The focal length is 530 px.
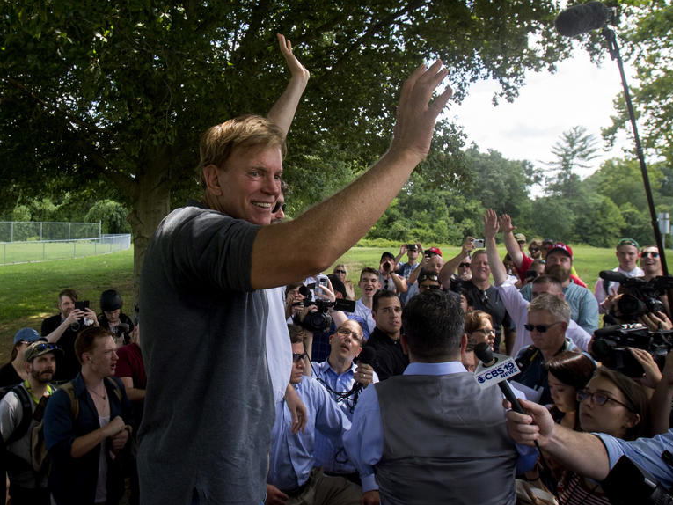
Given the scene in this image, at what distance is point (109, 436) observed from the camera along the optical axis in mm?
3707

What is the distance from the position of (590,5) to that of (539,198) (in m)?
58.4

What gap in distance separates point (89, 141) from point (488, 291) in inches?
323

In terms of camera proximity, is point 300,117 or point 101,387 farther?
point 300,117

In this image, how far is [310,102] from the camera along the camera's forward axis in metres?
10.6

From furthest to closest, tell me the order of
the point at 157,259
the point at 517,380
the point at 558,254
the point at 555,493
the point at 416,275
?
1. the point at 416,275
2. the point at 558,254
3. the point at 517,380
4. the point at 555,493
5. the point at 157,259

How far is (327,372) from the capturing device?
435 cm

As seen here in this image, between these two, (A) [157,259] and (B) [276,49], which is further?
(B) [276,49]

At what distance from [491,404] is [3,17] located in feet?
24.4

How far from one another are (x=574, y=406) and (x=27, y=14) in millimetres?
6162

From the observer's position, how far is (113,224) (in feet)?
153

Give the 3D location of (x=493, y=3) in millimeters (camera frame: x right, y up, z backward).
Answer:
(2778, 4418, -9303)

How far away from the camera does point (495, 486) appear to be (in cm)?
220

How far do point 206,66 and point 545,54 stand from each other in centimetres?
761

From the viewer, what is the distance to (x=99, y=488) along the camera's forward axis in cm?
373

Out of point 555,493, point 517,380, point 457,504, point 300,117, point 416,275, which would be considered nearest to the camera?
point 457,504

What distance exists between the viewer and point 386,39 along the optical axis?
33.3 feet

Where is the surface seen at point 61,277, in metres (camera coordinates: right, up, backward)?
(-10.53, -0.96, -20.99)

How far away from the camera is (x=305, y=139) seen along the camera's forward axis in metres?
12.4

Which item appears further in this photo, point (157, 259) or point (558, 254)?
point (558, 254)

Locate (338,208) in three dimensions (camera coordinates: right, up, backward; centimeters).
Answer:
(0, 9, -110)

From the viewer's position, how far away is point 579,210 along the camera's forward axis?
5938cm

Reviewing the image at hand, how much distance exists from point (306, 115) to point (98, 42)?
17.7 feet
